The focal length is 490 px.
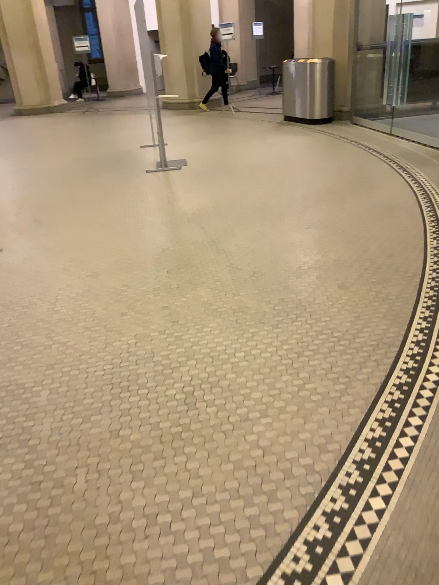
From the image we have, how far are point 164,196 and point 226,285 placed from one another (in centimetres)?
222

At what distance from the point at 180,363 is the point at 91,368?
0.43 meters

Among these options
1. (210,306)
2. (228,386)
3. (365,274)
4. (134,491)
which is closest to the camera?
(134,491)

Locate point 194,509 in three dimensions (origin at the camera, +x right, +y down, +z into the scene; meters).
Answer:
(-0.08, 0.72, 1.57)

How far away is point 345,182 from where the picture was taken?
4.92 meters

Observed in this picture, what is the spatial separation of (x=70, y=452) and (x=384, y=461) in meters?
1.15

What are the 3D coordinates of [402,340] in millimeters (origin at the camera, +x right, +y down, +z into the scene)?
(893, 264, 2355)

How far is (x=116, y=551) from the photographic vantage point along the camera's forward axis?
1.46 m

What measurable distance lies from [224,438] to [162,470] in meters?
0.26

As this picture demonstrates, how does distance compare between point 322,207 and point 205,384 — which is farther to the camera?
point 322,207

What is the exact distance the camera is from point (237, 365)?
228cm

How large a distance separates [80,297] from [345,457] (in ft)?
6.42

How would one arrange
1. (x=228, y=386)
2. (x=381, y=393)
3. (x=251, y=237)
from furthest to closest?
(x=251, y=237), (x=228, y=386), (x=381, y=393)

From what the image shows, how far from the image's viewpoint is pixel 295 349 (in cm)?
237

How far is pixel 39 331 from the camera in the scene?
2.71m

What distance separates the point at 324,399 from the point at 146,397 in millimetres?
761

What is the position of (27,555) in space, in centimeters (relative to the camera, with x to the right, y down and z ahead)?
(-58, 82, 148)

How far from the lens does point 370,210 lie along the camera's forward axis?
13.6 feet

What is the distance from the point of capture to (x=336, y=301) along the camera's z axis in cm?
276

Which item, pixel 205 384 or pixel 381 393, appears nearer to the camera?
pixel 381 393

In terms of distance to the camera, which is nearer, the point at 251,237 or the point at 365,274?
the point at 365,274

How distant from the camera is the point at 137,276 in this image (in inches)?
129

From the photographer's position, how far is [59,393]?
2180 millimetres
